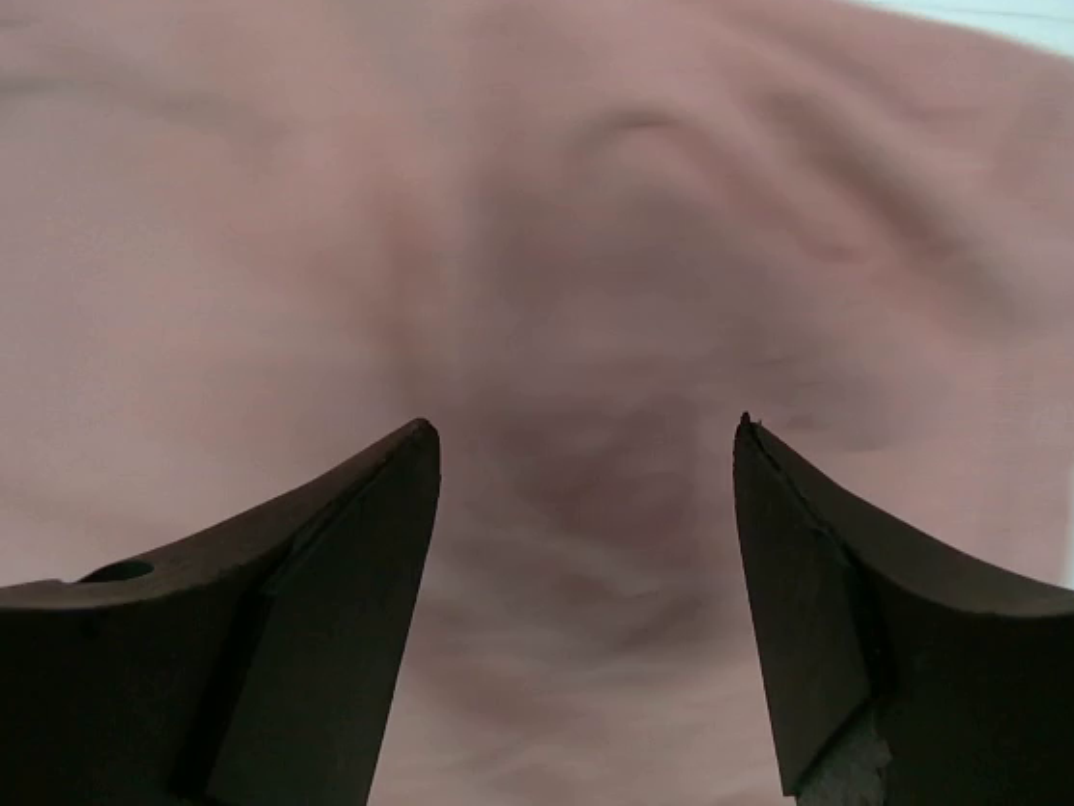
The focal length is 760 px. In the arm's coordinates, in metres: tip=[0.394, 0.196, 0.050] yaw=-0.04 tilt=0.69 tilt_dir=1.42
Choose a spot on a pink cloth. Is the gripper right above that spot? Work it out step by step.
Pink cloth: pixel (367, 155)
Where the gripper would land: (579, 394)
Gap right in the image ≈ -0.046 m
Gap up in the image ≈ 0.056 m
Image right, in the arm's axes = (cos(yaw), sin(yaw)) = (cos(-0.04), sin(-0.04)) = (0.999, -0.040)
Image up, in the arm's axes = (-sin(yaw), cos(yaw)) = (0.040, 0.999)
Move = gap right × image right + gap up × image up = -0.046 × (0.999, -0.040) + 0.056 × (0.040, 0.999) = (-0.044, 0.058) m
Goal = tip + move = (0.394, 0.196) + (-0.044, 0.058) = (0.350, 0.254) m
Distance to move = √((-0.044)² + 0.058²) = 0.073 m
Lined up (within 0.02 m)? 0.073 ≥ 0.02, so no
